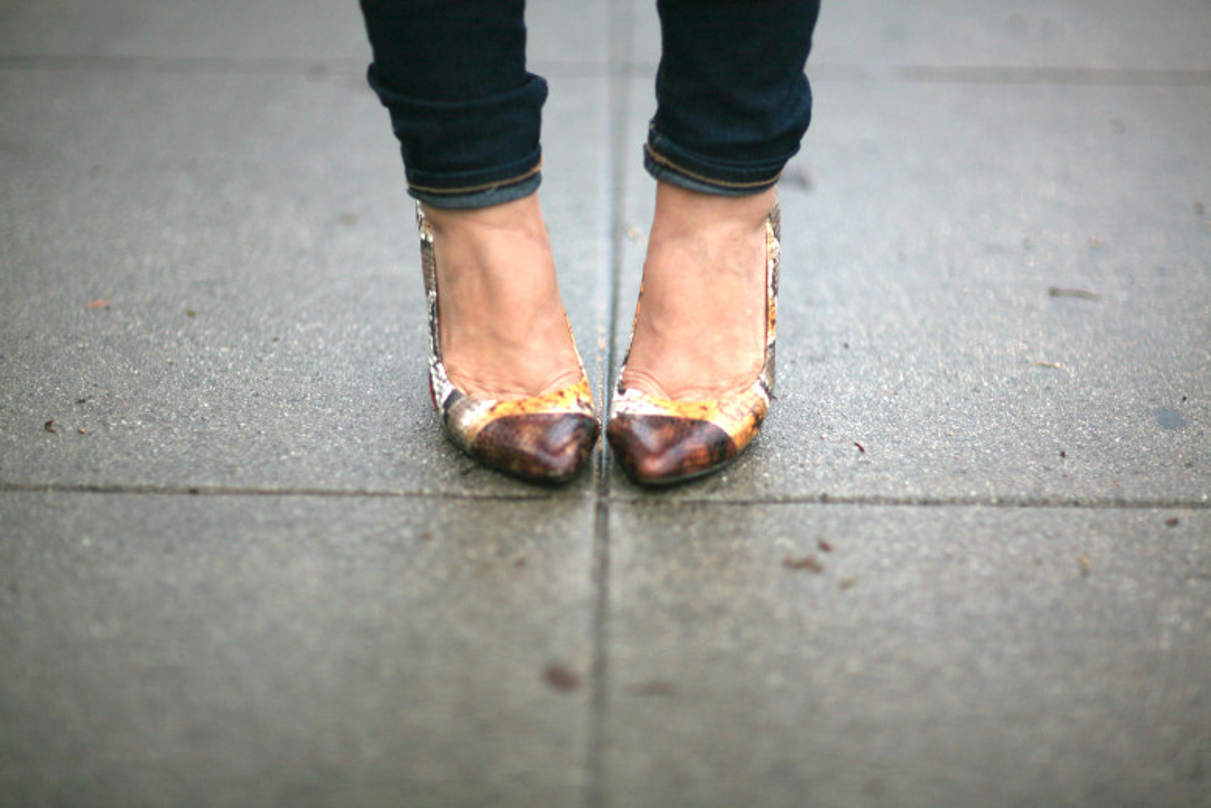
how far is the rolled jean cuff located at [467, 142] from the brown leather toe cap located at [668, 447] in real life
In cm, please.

21.6 centimetres.

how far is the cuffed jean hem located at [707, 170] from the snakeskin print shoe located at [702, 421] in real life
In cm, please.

15.2 centimetres.

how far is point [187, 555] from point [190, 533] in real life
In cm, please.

2.0 centimetres.

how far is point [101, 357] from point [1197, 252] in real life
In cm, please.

87.6 centimetres.

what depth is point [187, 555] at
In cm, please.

81.3 centimetres.

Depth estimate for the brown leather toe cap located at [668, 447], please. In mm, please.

862 millimetres.

